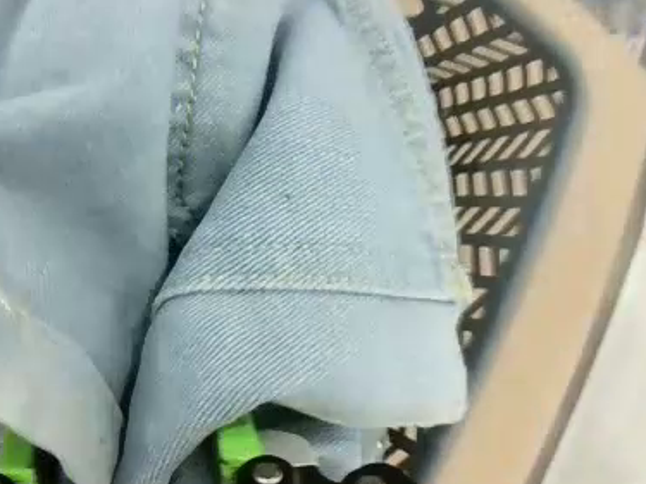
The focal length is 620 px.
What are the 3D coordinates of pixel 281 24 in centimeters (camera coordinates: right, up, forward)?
(-0.9, 5.2, 14.5)

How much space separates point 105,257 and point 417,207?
0.235 ft

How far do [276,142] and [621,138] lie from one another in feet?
1.218

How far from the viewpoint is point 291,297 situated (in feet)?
0.400

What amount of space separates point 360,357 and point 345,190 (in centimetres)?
3.6

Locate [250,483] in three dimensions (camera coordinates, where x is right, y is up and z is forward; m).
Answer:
(-0.011, -0.040, 0.097)

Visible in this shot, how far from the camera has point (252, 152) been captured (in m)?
0.131

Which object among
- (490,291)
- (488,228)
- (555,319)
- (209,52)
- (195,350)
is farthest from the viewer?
(555,319)

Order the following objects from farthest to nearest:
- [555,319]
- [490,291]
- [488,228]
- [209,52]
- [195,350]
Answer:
[555,319] → [488,228] → [490,291] → [209,52] → [195,350]

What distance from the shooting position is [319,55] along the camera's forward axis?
0.142 meters

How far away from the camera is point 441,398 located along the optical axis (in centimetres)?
14.0

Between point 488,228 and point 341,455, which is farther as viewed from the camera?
point 488,228

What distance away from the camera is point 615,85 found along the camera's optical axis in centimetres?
41.7

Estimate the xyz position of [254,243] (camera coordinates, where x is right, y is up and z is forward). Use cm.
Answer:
(-1.4, 0.0, 12.3)

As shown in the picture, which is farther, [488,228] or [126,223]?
[488,228]

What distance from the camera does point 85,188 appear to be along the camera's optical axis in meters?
0.118

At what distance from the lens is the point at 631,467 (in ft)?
4.168

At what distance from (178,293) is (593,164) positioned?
0.365 metres

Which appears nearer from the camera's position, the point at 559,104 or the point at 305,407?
the point at 305,407

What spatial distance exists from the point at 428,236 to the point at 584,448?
150.3 cm

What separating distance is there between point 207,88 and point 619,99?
15.01 inches

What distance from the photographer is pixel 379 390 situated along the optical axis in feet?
0.422

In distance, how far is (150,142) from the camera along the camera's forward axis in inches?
4.81
